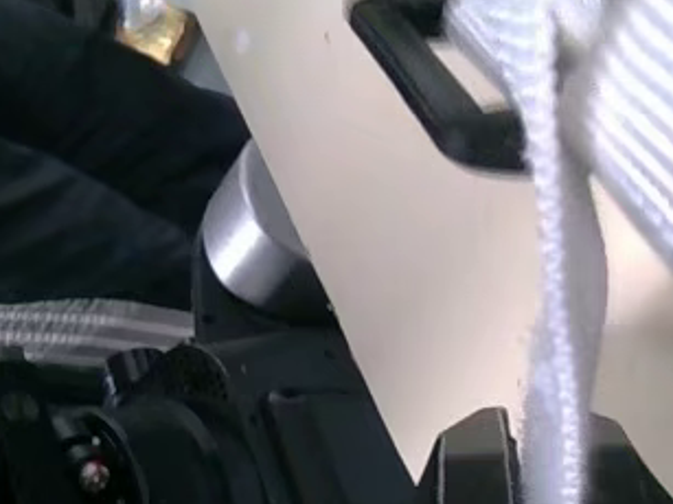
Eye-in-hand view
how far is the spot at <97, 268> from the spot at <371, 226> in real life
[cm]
roughly 60.4 cm
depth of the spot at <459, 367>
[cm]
Around 14.1 cm.
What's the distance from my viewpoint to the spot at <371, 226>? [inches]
Somewhere near 6.5 in.
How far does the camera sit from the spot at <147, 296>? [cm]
Maybe 77.0 cm.
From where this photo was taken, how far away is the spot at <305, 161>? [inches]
Around 7.3 in.
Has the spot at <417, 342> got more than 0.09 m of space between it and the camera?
yes
